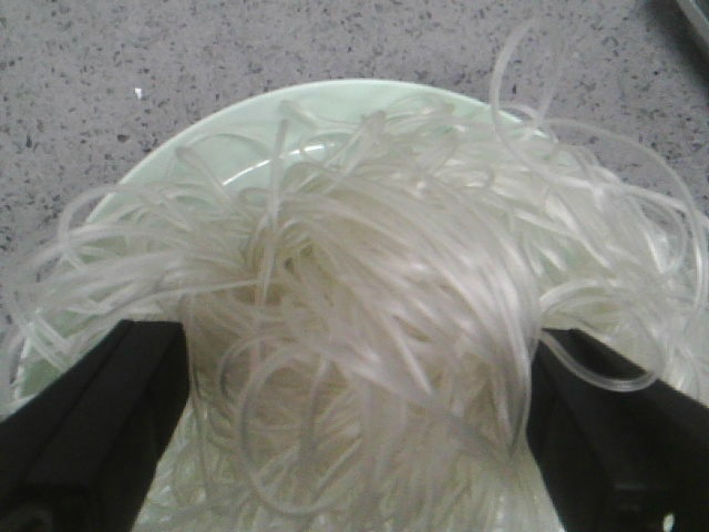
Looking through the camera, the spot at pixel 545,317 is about 12.7 centimetres away.
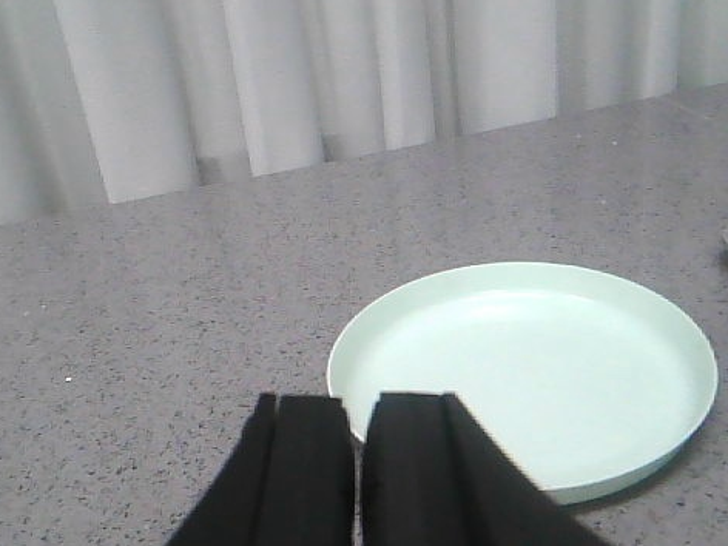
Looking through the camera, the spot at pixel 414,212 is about 58.9 centimetres away.
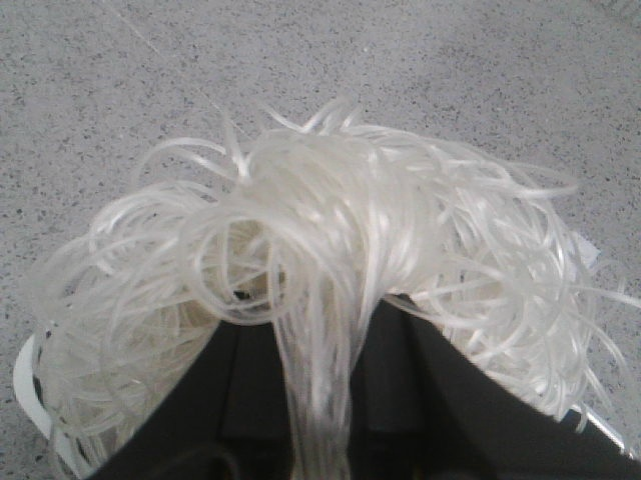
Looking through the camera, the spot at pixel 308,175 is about 12.0 centimetres away.
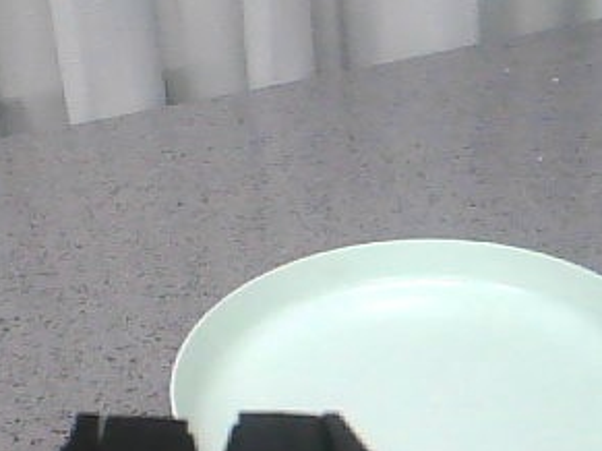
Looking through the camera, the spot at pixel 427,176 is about 57.1 centimetres away.
